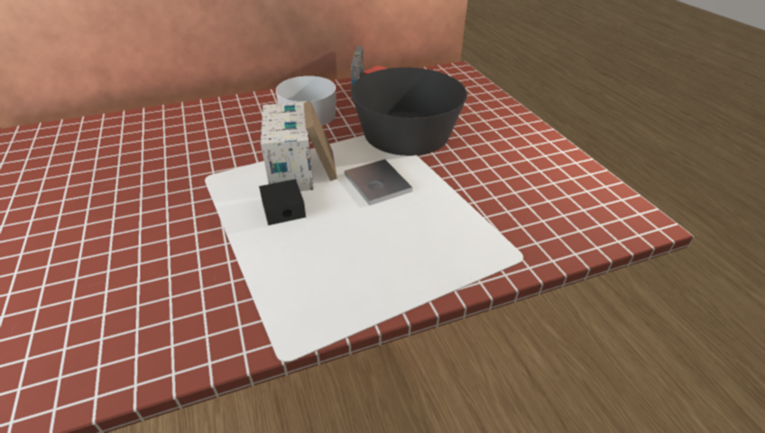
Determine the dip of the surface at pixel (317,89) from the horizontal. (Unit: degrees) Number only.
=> 87
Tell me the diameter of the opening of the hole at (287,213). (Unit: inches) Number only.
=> 0.7
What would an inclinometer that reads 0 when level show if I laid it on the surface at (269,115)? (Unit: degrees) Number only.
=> 0
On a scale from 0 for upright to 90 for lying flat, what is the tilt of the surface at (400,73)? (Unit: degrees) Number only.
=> 15
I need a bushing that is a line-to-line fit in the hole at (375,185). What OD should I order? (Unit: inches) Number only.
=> 1.1
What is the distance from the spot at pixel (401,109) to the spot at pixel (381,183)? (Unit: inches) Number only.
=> 11.4
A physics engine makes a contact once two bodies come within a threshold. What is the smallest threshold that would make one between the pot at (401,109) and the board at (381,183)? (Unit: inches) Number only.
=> 1.2
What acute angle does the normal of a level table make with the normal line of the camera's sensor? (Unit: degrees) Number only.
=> 50
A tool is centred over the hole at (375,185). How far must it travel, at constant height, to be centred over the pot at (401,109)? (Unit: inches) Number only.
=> 8.5
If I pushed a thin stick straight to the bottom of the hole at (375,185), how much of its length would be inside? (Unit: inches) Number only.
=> 0.2
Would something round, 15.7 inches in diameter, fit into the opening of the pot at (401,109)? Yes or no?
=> No
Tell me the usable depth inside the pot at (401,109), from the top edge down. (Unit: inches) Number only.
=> 3.7
